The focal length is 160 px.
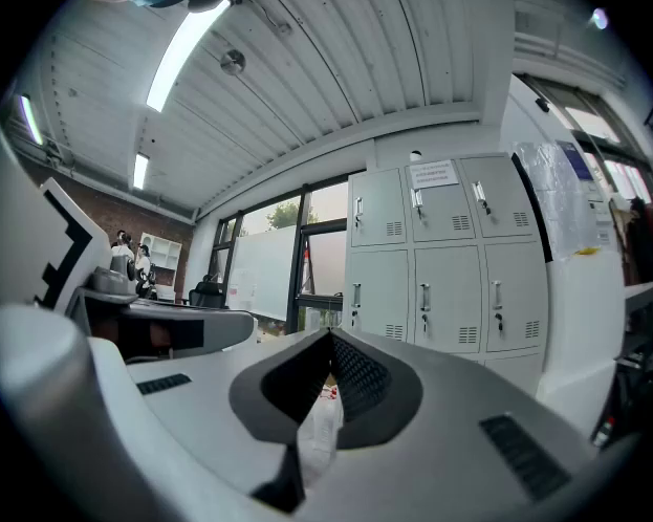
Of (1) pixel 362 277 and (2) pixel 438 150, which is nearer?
(1) pixel 362 277

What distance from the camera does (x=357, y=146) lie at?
147.5cm

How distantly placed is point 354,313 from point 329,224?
1.244 m

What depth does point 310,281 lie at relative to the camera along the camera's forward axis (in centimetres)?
199.4

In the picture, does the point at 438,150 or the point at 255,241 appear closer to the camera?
the point at 438,150

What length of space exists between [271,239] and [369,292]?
2022 millimetres

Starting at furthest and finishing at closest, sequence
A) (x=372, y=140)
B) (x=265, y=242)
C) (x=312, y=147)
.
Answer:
(x=265, y=242) > (x=312, y=147) > (x=372, y=140)

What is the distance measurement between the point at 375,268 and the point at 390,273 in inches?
2.70

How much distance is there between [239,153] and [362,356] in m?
2.812

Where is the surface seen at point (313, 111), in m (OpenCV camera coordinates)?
(-0.151, -1.627, 1.322)

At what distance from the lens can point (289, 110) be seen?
4.284 ft

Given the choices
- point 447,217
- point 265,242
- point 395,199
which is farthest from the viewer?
point 265,242

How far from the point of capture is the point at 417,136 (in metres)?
1.152

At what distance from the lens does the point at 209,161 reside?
6.640ft

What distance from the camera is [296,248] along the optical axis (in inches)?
75.41

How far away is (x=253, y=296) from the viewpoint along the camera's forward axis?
154.2 centimetres

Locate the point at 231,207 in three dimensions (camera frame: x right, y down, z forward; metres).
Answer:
(-2.013, -1.115, 2.947)

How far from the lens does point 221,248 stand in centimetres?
320.8

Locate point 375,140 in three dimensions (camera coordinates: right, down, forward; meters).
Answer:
(0.520, -1.278, 1.386)

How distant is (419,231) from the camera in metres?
0.622

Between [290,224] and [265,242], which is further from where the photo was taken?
[265,242]

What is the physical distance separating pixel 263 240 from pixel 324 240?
1.151m

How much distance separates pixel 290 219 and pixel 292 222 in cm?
8.6
